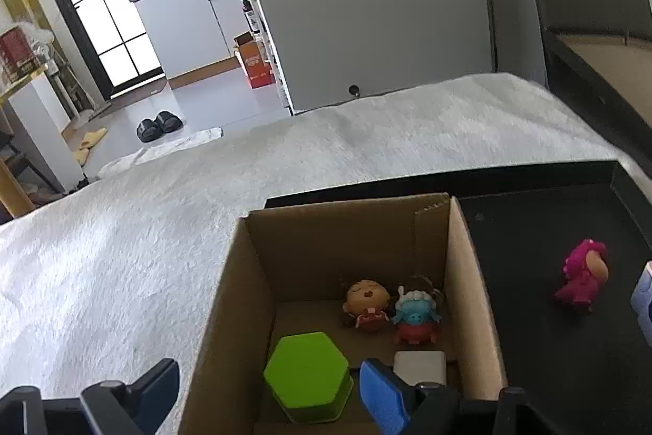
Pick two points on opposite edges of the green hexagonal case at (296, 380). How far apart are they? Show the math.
Physical size ≈ 4.8 cm
Edge pixels: (267, 384), (350, 373)
Size in pixels = √((350 - 267)² + (384 - 373)²) = 84 px
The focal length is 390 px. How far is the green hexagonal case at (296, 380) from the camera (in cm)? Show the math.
Distance = focal length × physical size / size in pixels = 390 × 4.8 / 84 = 22.3 cm
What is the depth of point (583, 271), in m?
0.230
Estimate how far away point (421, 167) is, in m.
0.415
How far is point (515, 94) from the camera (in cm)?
44.9
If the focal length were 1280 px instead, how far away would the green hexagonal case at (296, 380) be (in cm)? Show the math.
Distance = focal length × physical size / size in pixels = 1280 × 4.8 / 84 = 73.1 cm
